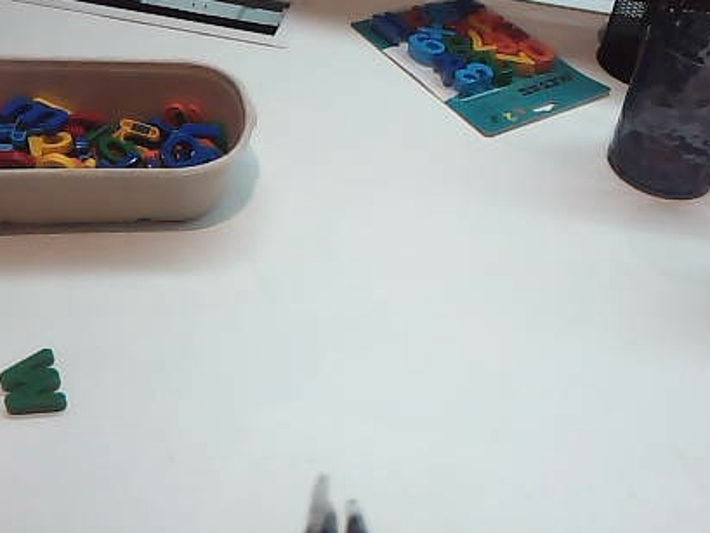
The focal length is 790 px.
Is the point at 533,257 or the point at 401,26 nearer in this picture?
the point at 533,257

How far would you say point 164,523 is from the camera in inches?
12.88

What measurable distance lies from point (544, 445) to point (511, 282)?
10.5cm

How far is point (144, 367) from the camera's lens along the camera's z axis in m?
0.38

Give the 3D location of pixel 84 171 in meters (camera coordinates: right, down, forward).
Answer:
(-0.134, -0.048, 0.403)

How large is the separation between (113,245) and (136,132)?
0.259ft

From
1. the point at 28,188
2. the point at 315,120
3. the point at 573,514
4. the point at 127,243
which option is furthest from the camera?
the point at 315,120

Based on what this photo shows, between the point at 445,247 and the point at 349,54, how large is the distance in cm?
22.2

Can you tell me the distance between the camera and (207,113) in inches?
19.33

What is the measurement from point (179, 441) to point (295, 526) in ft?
0.21

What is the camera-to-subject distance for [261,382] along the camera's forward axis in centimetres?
37.9

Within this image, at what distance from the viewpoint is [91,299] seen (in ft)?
1.34

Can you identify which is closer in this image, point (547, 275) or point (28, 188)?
point (28, 188)

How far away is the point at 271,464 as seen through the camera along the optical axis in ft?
1.14

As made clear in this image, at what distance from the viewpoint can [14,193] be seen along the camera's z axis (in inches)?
16.21

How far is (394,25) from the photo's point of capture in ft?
2.08

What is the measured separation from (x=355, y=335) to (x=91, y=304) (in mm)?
132

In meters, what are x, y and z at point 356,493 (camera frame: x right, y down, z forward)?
(0.001, 0.096, 0.342)

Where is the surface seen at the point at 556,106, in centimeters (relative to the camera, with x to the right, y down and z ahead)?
(15.0, -11.9, 57.4)

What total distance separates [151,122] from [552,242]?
0.833 feet

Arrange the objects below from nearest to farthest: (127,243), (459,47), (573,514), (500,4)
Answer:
(573,514)
(127,243)
(459,47)
(500,4)

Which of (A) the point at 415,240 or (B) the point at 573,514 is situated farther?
(A) the point at 415,240

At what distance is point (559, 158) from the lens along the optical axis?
528 millimetres
